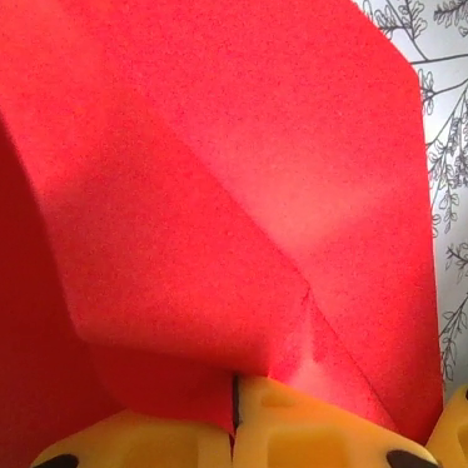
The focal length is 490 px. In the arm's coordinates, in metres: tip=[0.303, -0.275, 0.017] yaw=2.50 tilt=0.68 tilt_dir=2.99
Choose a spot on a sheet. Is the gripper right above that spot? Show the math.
Sheet: at (194, 145)
Spot straight below the gripper: (226, 395)
Error right in the picture ≈ -0.006 m
Error up in the picture ≈ 0.048 m
Picture right, in the arm's axes = (cos(yaw), sin(yaw)) = (cos(2.50), sin(2.50)) = (-0.801, 0.598)
Picture up, in the arm's axes = (-sin(yaw), cos(yaw)) = (-0.598, -0.801)
Move = error right · picture right + error up · picture up = -0.006 · (-0.801, 0.598) + 0.048 · (-0.598, -0.801) = (-0.024, -0.042) m
Goal = tip + move = (0.303, -0.275) + (-0.024, -0.042) = (0.279, -0.317) m
Length of the move = √((-0.024)² + (-0.042)²) = 0.048 m
Lined up (within 0.02 m)? 0.048 ≥ 0.02, so no
